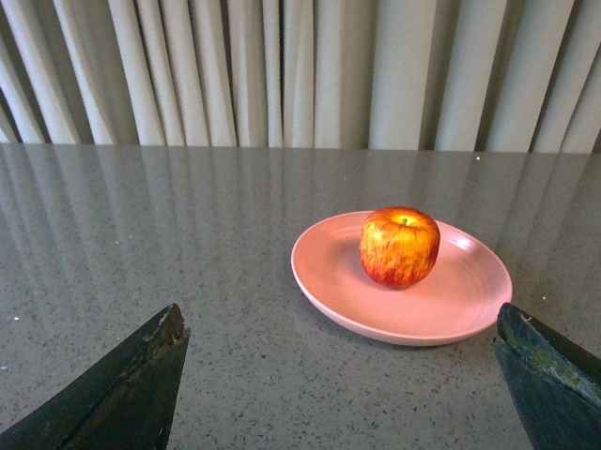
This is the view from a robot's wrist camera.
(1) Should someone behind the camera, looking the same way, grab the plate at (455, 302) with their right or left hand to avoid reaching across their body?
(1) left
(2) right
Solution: 2
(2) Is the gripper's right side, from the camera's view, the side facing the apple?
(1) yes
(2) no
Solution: 1
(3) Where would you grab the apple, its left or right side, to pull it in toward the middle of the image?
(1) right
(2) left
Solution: 2
